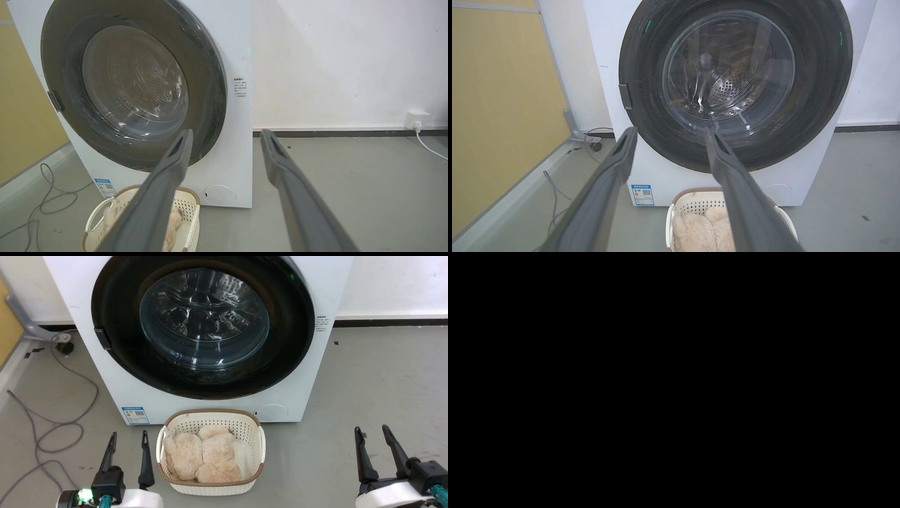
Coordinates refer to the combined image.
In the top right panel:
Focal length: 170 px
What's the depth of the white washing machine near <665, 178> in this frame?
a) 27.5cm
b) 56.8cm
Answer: b)
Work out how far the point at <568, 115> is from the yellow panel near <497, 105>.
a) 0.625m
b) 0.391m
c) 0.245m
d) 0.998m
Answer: b)
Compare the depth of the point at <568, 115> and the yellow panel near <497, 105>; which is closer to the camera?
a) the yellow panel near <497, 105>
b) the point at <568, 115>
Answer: a)
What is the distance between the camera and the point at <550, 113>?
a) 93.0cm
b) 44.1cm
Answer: a)
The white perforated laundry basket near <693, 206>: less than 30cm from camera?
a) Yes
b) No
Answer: b)
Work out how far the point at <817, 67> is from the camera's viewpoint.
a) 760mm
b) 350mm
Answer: b)
